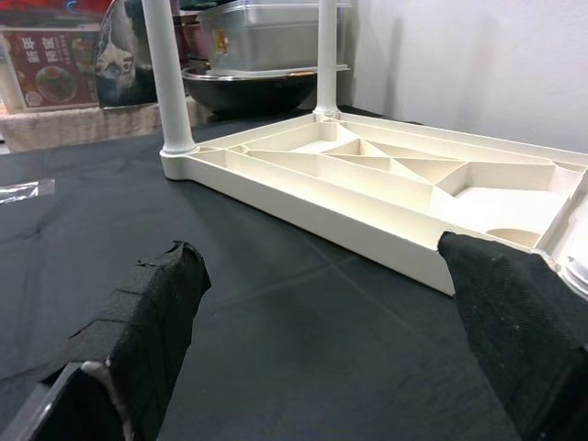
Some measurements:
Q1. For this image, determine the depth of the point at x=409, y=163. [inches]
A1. 18.7 inches

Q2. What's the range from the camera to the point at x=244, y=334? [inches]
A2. 10.2 inches

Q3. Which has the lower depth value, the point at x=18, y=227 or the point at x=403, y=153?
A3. the point at x=18, y=227

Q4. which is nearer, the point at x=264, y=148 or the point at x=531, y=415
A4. the point at x=531, y=415

